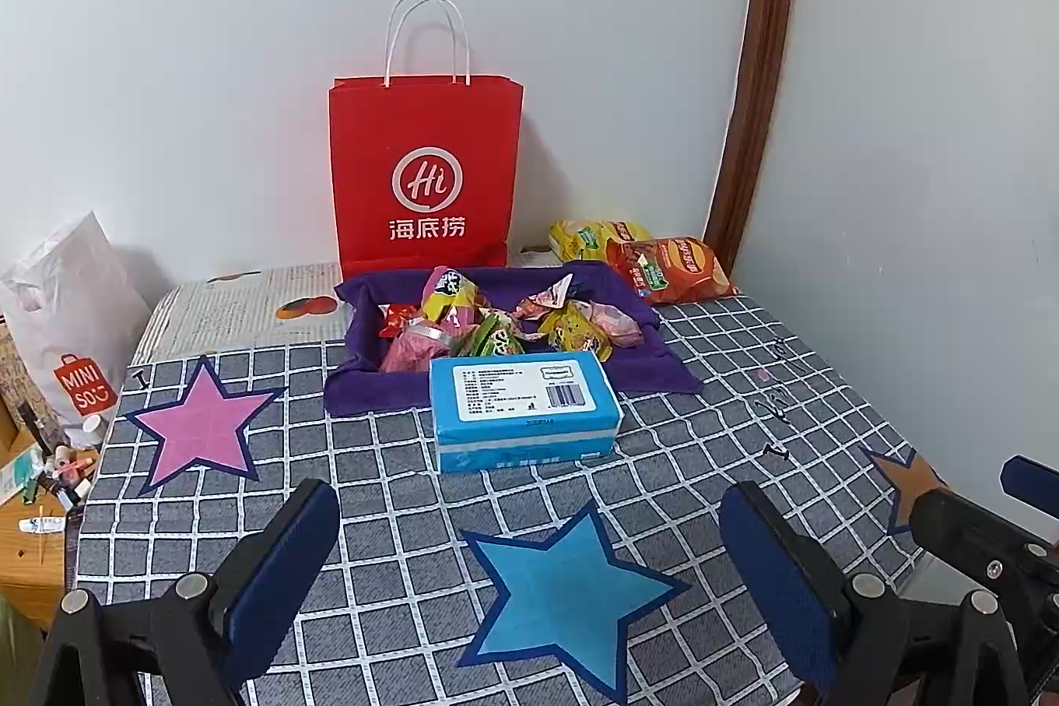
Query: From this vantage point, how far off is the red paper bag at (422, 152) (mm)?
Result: 511 millimeters
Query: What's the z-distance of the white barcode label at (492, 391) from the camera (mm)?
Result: 398 millimeters
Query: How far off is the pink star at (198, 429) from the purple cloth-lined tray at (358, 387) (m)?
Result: 0.176 meters
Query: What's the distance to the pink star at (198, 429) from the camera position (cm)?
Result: 38.3 centimeters
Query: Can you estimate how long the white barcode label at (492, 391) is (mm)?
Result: 114 millimeters
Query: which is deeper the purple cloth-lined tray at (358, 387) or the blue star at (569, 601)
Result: The purple cloth-lined tray
